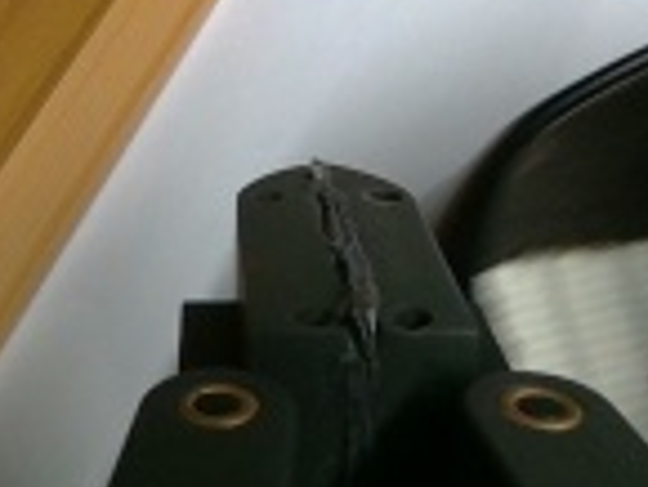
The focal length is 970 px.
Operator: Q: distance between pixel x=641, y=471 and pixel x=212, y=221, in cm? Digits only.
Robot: 16.3
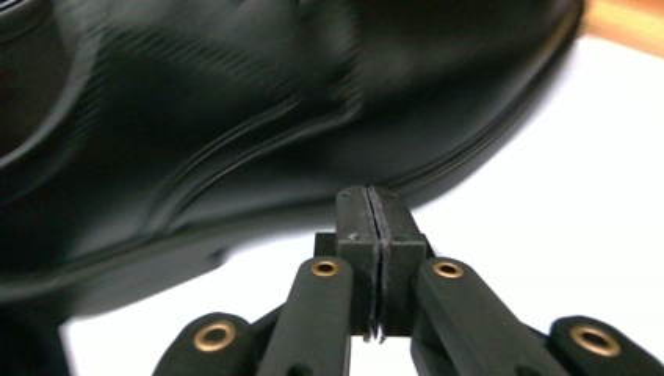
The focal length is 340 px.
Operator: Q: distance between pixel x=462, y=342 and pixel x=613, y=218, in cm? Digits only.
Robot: 11.7
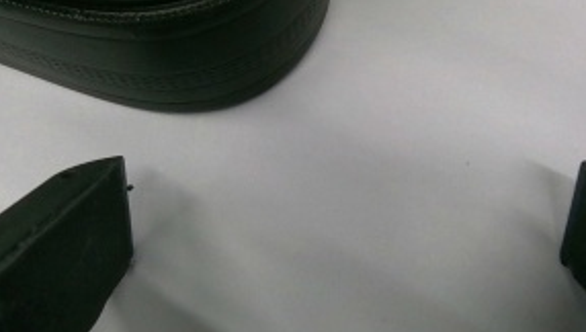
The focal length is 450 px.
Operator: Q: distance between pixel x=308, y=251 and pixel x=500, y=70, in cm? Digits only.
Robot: 7.8
